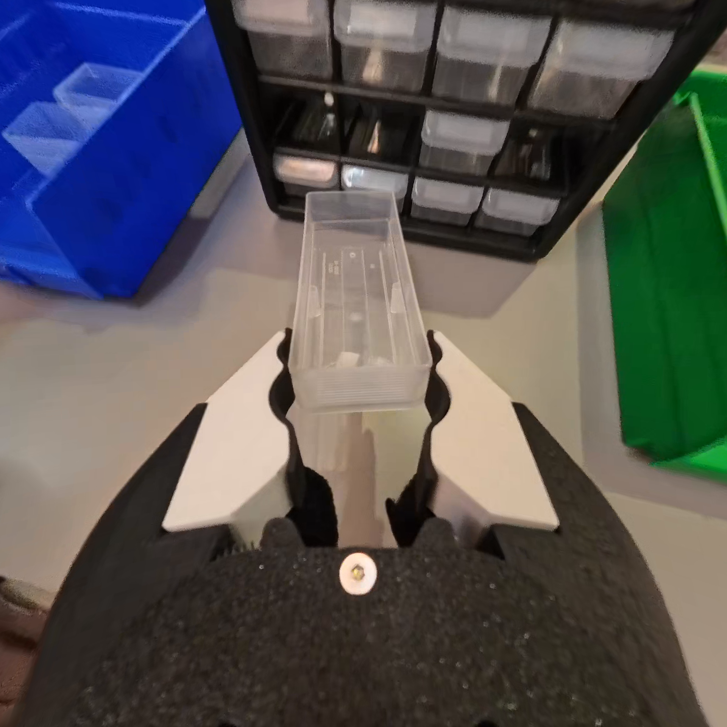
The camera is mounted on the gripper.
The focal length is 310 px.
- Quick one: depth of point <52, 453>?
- It's roughly 219 millimeters from the lens.
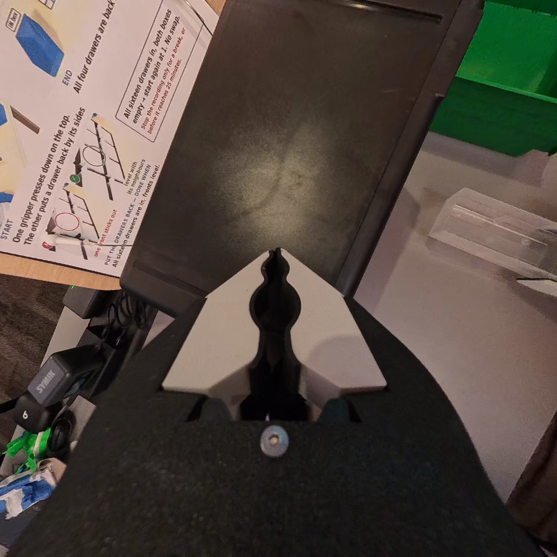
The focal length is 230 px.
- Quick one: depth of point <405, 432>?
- It's roughly 54 millimeters from the lens.
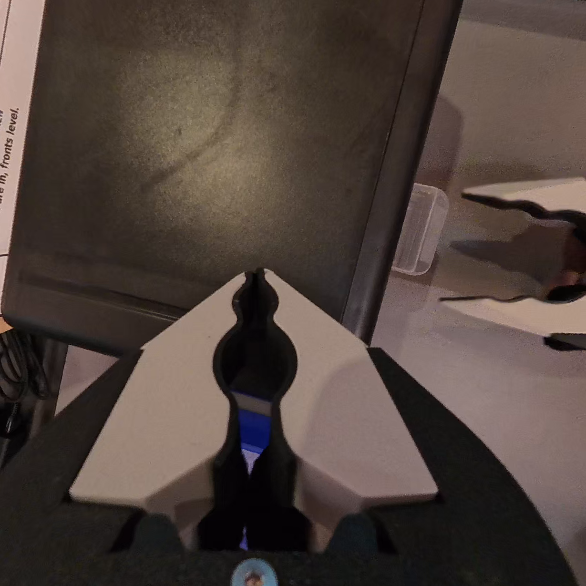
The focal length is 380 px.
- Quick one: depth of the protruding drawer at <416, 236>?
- It's roughly 365 millimeters from the lens.
